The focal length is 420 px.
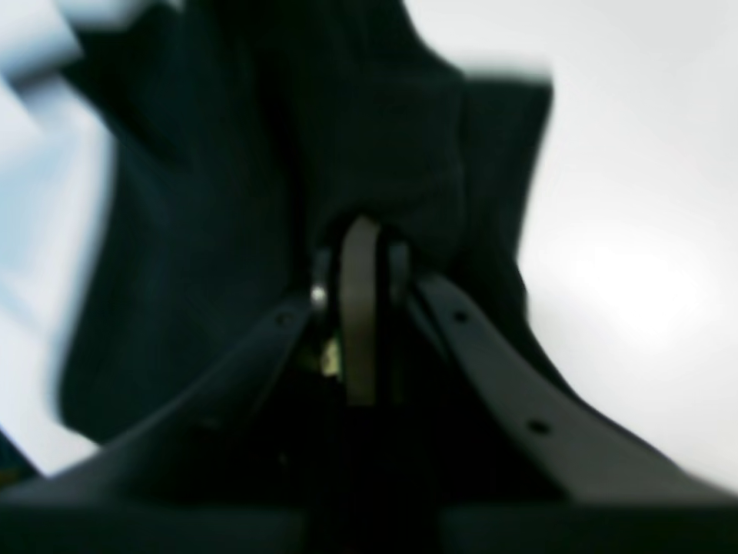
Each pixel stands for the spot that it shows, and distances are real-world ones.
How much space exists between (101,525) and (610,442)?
0.056m

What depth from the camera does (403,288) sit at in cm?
9.6

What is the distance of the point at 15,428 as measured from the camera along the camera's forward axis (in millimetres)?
307

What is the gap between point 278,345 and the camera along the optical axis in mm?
79

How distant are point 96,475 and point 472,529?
0.137 feet

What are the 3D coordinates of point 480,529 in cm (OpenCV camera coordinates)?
(1.0, 2.2, 3.7)

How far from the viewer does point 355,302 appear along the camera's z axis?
96 mm

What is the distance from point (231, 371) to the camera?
7.1 centimetres

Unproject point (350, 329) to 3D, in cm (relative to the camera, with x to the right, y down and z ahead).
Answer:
(-0.4, 1.2, 9.6)

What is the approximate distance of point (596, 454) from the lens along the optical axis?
0.168 feet

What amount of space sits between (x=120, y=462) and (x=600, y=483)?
5.6cm

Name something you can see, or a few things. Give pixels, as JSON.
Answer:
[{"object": "T-shirt", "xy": [227, 193]}]

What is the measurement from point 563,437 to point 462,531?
0.079 ft

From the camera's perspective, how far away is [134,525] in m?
0.036

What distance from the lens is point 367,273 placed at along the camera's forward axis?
0.321 feet
